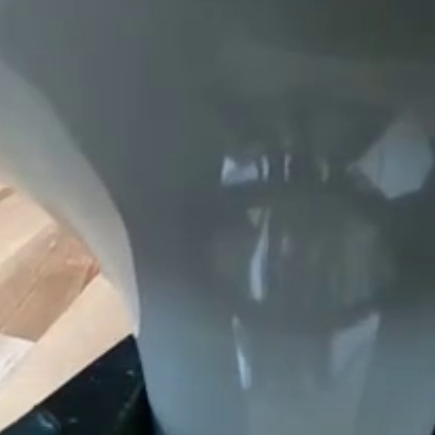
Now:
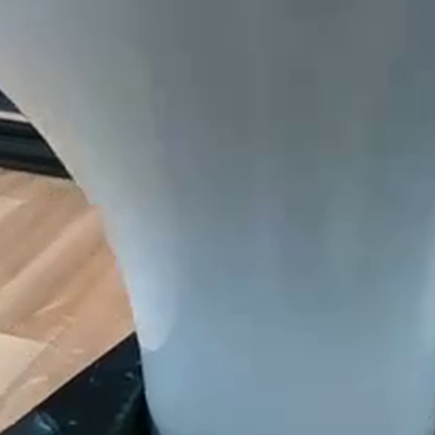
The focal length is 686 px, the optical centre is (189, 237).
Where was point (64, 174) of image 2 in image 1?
hidden
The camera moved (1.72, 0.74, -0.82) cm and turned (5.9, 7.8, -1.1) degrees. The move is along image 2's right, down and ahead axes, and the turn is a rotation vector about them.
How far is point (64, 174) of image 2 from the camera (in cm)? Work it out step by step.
In image 1: hidden, so can't triangulate
Depth by eye ~ 46.9 cm
